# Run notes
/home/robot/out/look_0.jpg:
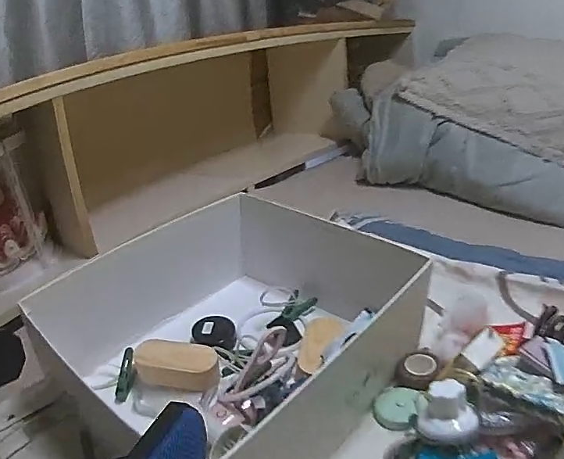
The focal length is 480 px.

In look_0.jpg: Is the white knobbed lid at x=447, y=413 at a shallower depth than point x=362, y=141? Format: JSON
{"estimate": true}
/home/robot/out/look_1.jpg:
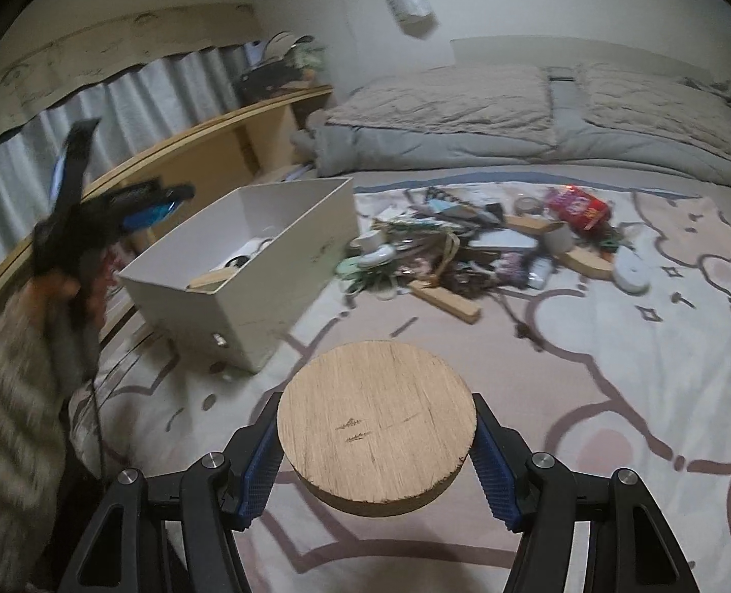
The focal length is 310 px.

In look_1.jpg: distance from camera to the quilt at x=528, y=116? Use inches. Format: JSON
{"estimate_in": 26.3}
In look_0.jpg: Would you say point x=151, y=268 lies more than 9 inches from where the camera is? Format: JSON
{"estimate": true}
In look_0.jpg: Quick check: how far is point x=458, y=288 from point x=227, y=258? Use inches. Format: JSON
{"estimate_in": 11.5}
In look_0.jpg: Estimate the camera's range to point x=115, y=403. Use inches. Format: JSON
{"estimate_in": 17.2}
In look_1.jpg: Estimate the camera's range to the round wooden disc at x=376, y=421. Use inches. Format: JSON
{"estimate_in": 3.6}
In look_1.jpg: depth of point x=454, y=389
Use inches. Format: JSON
{"estimate_in": 3.9}
